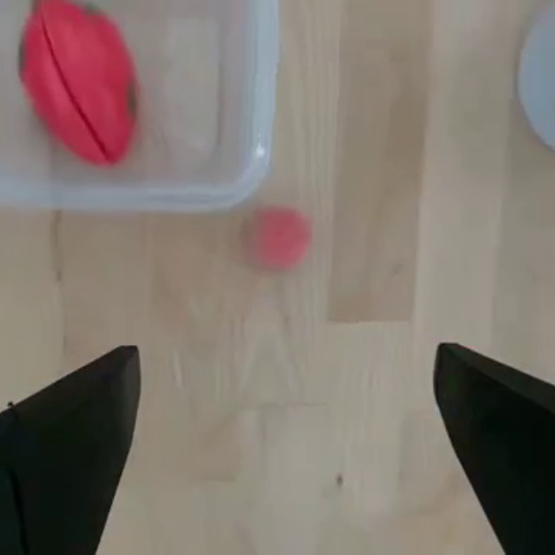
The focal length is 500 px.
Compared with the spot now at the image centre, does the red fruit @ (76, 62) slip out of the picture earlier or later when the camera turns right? Earlier.
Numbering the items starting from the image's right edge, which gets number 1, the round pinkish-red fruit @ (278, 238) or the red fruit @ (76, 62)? The round pinkish-red fruit.
